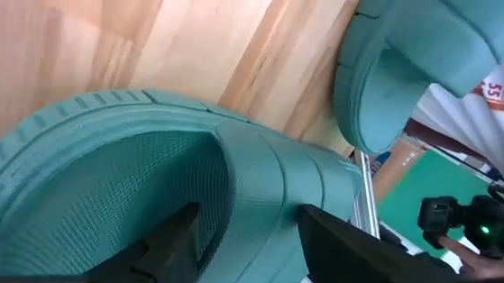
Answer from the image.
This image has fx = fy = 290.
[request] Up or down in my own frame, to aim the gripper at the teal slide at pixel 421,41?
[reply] Move the gripper up.
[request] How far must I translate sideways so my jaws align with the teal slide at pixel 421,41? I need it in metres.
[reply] 0.08 metres right, roughly.
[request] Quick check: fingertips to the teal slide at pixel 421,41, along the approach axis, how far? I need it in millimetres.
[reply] 53 millimetres ahead.
